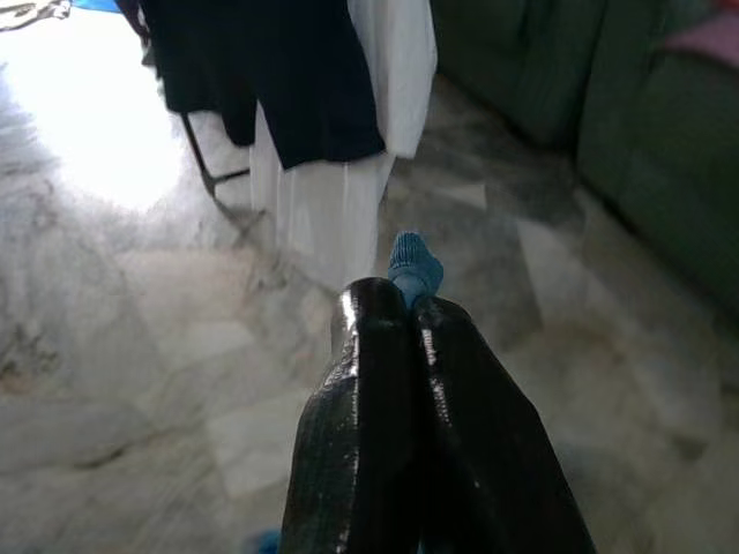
Query: Estimate the extra distance from the camera to point (x=232, y=347) compared with point (x=485, y=366).
Result: Around 30.6 inches.
Query: How far does the camera sit from point (x=238, y=199)?
Result: Around 44.7 inches.
Query: please estimate depth for point (x=143, y=242)
Result: Around 40.8 inches.
Query: Where along the depth axis is point (x=677, y=464), counting from the camera?
Result: Around 29.8 inches.
Query: Please tell me the depth of point (x=305, y=237) as seen from the camera.
Result: Around 35.6 inches.
Query: What distance separates point (x=711, y=481) from the camera?
Result: Around 29.4 inches.
Query: How long would a straight line from point (x=238, y=199) to point (x=232, y=347) be?
Result: Around 17.2 inches.
